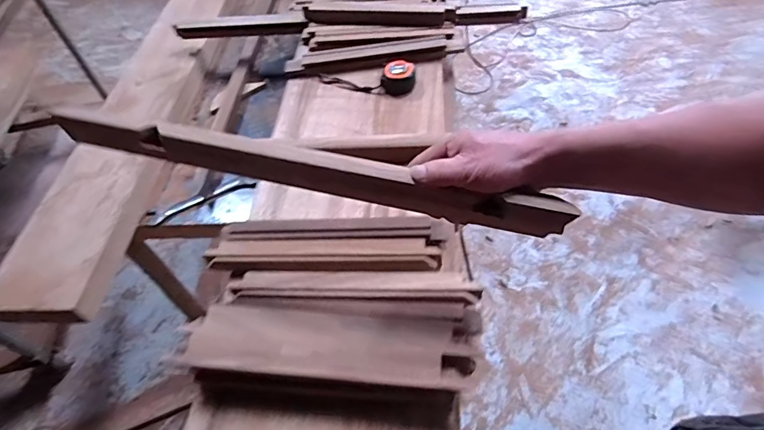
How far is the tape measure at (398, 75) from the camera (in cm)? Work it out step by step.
Opposite edges: (398, 60), (398, 96)
True size ≈ 6.7 cm
Apparent size = 96 − 60 = 36 px
Focal length ≈ 450 px
Distance from the camera = focal length × true size ÷ apparent size = 450 × 6.7 ÷ 36 = 83.8 cm
